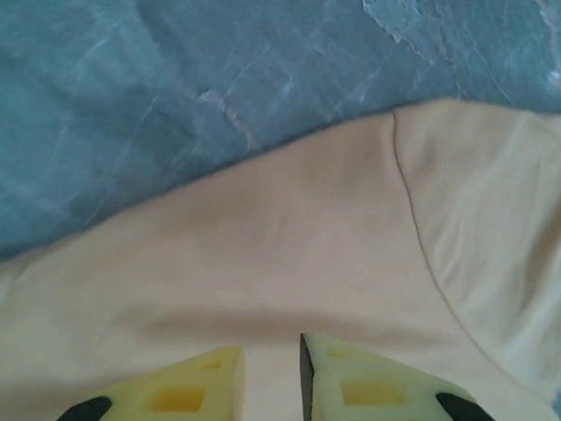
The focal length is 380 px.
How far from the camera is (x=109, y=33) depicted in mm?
101

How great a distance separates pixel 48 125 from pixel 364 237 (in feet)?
0.359

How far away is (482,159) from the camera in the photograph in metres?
0.155

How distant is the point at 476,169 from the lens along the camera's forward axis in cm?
15.5

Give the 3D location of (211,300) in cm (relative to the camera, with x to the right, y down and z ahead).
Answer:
(-2.3, 3.0, 12.6)

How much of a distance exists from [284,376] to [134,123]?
0.105m

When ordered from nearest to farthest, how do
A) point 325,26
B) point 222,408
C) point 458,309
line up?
1. point 222,408
2. point 325,26
3. point 458,309

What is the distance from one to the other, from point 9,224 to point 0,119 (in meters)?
0.029

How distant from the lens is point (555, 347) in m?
0.197

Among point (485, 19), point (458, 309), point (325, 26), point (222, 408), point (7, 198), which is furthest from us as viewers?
point (458, 309)

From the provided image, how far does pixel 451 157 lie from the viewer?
0.149m

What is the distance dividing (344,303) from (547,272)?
0.110 m

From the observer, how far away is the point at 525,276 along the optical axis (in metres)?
0.178

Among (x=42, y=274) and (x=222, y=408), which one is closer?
(x=222, y=408)

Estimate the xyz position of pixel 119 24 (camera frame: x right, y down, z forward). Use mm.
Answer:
(-44, -51, 101)

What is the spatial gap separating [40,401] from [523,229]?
0.656 ft

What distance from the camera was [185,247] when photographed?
0.120 m

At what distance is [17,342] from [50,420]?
0.096ft

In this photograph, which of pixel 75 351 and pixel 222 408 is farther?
pixel 75 351

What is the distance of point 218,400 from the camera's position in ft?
0.213

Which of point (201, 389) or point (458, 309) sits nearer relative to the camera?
point (201, 389)

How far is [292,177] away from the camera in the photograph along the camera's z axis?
0.127 metres

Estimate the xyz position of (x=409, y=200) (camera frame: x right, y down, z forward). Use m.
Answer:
(0.050, -0.004, 0.146)
